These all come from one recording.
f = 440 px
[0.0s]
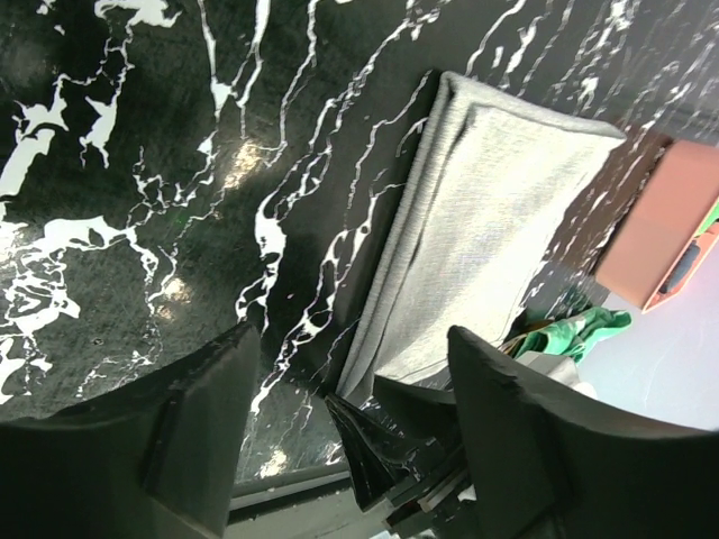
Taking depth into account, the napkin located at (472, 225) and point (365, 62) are 6.3 in apart.
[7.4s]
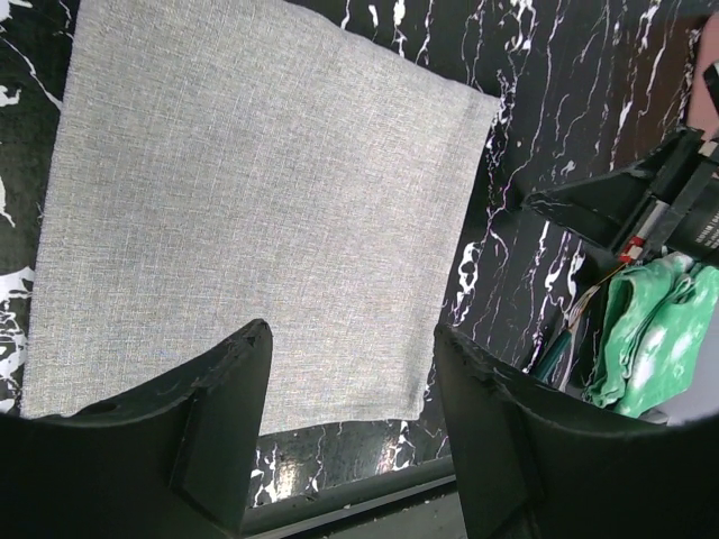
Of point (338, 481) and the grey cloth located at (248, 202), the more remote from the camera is point (338, 481).
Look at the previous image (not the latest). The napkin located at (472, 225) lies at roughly 12.6 in from the camera.
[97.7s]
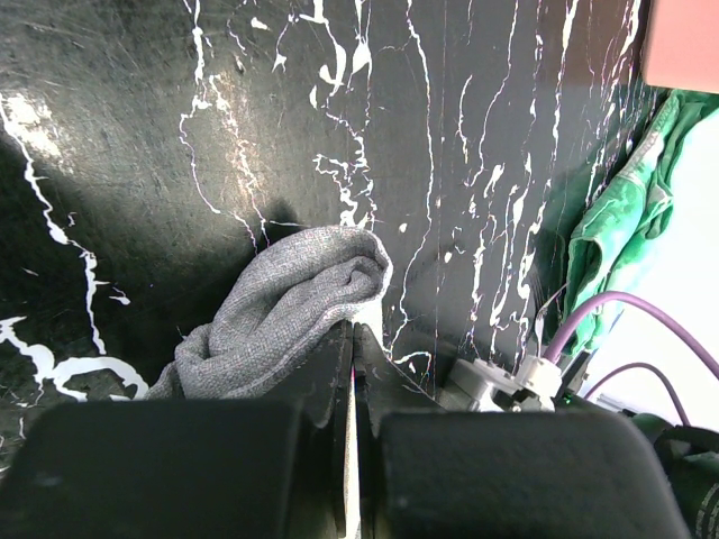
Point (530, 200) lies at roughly 11.5 in from the camera.
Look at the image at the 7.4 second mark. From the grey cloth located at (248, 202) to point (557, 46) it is 11.5 in.
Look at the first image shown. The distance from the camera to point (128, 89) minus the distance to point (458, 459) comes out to -3.1 in.
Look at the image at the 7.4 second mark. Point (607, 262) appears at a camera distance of 19.6 in.
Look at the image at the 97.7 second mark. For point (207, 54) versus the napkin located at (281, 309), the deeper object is the napkin located at (281, 309).
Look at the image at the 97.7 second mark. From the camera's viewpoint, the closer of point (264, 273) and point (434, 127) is point (264, 273).
